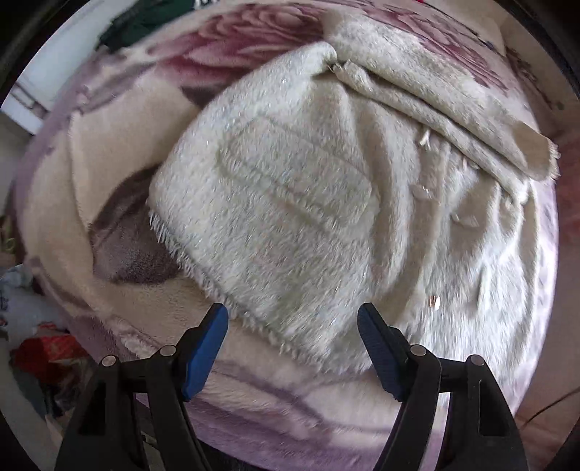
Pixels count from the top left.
Question: Please report the distance between the lens and the small metal snap located at <434, 300>. In centimeters, please. Don't guess: give "can't see it" if it isn't shown.
Answer: About 19.1 cm.

